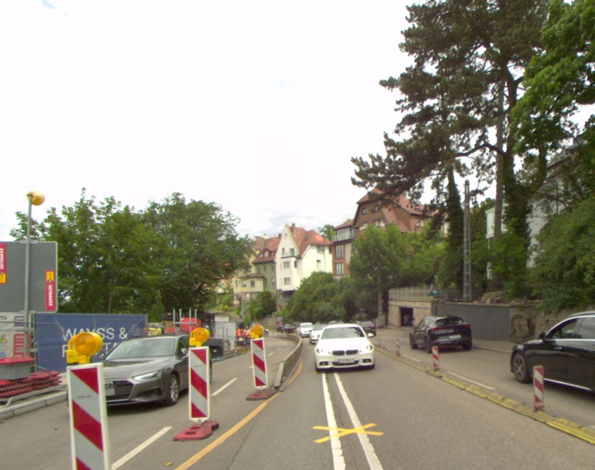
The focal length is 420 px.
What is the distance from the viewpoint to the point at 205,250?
3591 cm

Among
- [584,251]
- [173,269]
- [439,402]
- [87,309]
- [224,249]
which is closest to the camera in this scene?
[439,402]

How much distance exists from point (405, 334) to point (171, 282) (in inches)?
738

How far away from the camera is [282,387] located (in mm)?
10522

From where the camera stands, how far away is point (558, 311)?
501 inches

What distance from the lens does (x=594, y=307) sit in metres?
11.0

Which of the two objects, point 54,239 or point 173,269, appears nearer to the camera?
point 54,239

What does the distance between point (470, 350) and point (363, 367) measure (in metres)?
5.63

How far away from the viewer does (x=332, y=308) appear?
65.2 metres

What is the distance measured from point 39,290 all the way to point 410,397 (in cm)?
855

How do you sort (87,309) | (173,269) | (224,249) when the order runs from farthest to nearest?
1. (224,249)
2. (173,269)
3. (87,309)

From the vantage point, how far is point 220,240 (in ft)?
129

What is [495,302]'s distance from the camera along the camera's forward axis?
18.5 m

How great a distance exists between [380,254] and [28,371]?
42634 mm

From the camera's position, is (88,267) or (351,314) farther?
(351,314)

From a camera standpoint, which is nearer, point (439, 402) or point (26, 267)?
point (439, 402)

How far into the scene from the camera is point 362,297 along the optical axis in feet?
161

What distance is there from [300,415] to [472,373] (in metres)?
5.69

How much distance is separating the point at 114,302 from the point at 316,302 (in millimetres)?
50555

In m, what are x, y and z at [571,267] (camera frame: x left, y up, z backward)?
(-8.28, -0.85, -11.56)

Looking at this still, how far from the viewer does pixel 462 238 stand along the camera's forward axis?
81.3 ft

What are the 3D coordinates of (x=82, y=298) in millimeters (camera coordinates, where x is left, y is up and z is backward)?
(9657, -3162, -22035)

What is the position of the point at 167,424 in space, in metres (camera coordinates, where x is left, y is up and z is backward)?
(2.25, -3.36, -7.63)
